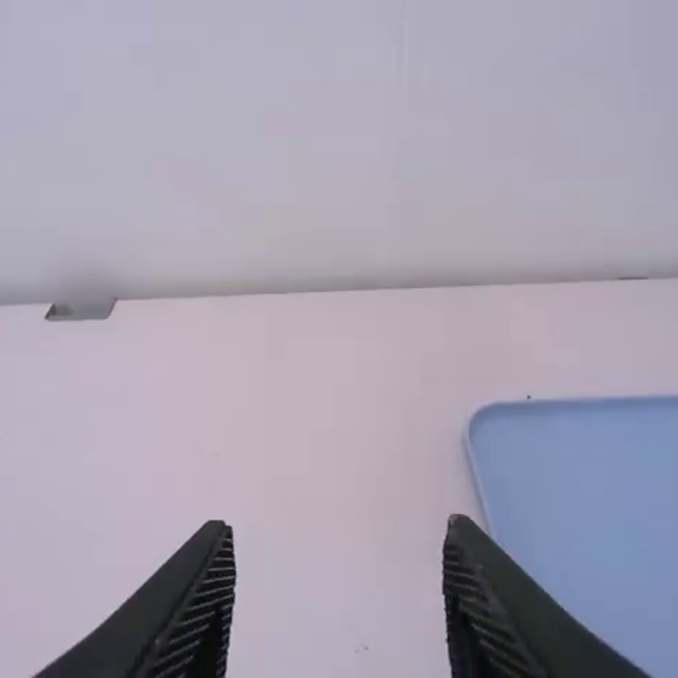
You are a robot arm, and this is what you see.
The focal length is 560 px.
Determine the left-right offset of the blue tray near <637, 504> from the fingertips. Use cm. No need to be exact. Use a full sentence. Lining my fingers up with the blue tray near <637, 504> takes a sideways move of 20cm to the right.
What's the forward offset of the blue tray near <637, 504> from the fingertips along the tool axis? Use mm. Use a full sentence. The forward distance from the fingertips along the gripper's pointing direction to the blue tray near <637, 504> is 212mm.
